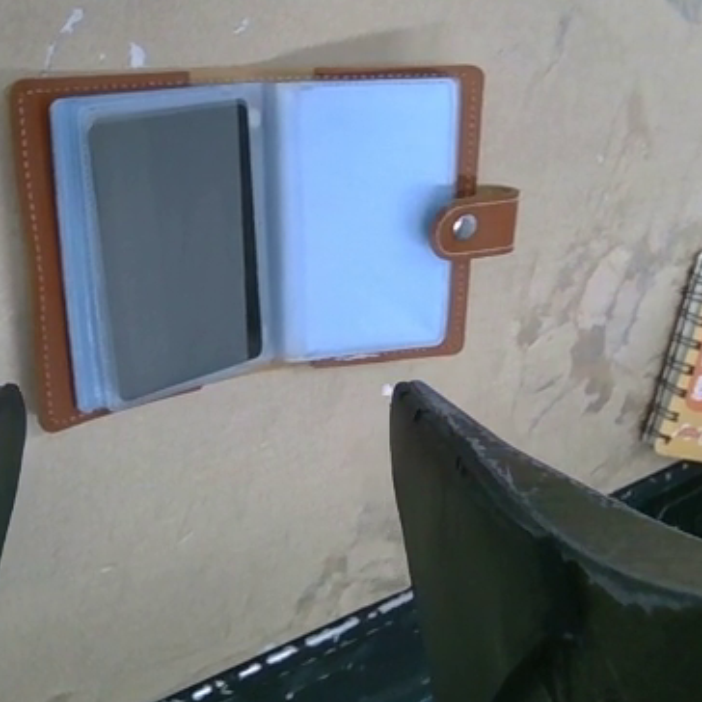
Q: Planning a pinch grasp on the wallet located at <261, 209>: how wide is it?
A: To fit around the wallet located at <261, 209>, the fingers should spread 9.8 cm.
